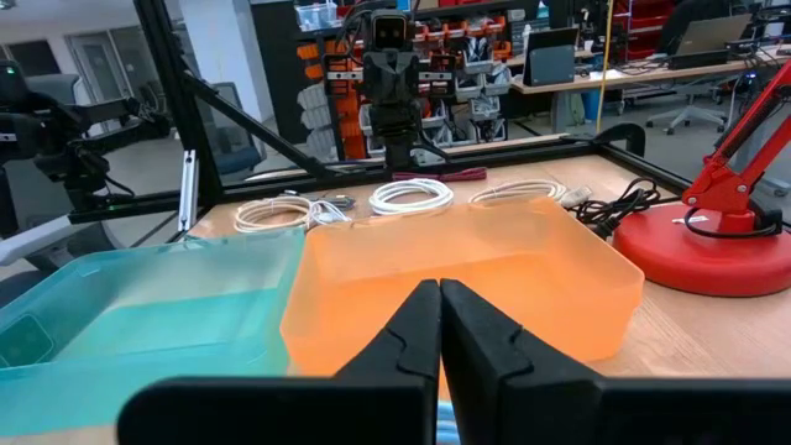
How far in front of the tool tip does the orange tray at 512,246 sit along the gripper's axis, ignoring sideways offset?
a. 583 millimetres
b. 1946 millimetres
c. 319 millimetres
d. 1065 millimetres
c.
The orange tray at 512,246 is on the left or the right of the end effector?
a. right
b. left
a.
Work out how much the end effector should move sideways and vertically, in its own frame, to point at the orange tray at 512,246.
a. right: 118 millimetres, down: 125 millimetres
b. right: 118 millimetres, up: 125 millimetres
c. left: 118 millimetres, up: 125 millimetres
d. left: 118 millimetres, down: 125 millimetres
a.
